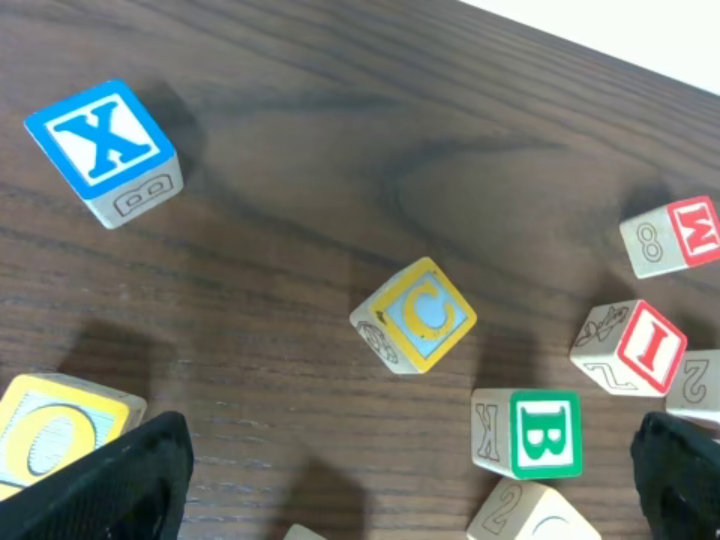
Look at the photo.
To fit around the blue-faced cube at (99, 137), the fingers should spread three centimetres.
